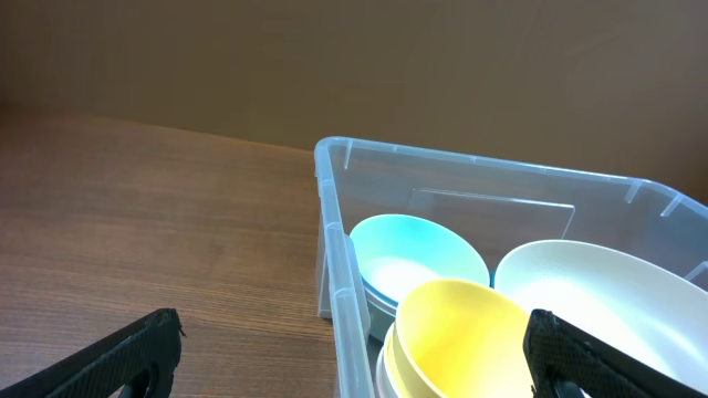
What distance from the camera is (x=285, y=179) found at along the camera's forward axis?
50.8 cm

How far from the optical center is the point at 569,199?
0.381m

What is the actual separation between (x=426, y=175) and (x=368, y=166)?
57 mm

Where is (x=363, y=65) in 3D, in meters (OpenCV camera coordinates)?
(0.013, -0.204, 0.545)

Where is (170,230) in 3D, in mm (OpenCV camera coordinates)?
(-191, 32, 370)

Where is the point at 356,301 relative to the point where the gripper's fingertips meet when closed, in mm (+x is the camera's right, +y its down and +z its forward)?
(2, 10, 58)

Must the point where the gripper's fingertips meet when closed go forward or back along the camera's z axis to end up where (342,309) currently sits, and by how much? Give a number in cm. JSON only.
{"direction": "forward", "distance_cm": 5.5}

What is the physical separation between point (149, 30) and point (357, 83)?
1.009 feet

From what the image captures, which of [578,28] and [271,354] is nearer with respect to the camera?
[271,354]

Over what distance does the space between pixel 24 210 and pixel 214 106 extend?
0.940 ft

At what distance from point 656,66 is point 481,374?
0.631 m

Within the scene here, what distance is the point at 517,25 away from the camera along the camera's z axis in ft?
1.714

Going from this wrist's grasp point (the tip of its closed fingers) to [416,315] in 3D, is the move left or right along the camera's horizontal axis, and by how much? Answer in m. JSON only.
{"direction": "right", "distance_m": 0.033}

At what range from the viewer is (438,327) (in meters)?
0.195

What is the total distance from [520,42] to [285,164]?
1.308ft

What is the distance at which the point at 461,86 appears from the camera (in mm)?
568

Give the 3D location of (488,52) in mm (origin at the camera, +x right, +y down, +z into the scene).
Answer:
(203, -224, 542)

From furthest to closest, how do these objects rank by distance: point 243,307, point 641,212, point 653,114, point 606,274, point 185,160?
point 653,114 > point 185,160 > point 641,212 > point 606,274 > point 243,307

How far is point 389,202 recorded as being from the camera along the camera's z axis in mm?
354

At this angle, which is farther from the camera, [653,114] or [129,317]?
[653,114]

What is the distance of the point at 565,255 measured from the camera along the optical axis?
0.343 m

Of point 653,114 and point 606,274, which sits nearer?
point 606,274

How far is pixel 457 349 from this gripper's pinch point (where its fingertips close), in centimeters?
12.7

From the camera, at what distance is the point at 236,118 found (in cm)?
57.9

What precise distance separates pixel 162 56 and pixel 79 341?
425mm

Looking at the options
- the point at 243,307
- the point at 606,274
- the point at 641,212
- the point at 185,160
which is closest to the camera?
the point at 243,307

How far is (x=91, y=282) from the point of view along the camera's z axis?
0.295m
